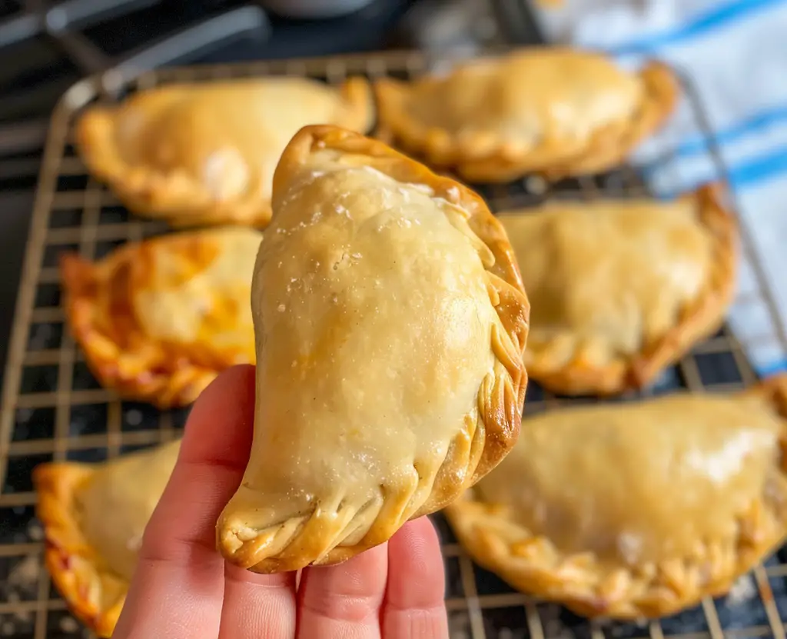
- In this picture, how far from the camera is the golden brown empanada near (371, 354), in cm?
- About 29.6 centimetres.
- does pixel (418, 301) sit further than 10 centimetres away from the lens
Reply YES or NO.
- YES.
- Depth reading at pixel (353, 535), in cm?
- About 29.6 centimetres.
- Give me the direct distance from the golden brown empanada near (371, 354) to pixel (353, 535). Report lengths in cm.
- About 5.0 centimetres.
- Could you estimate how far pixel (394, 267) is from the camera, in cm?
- About 30.1 centimetres.
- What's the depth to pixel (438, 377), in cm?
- About 29.6 centimetres.
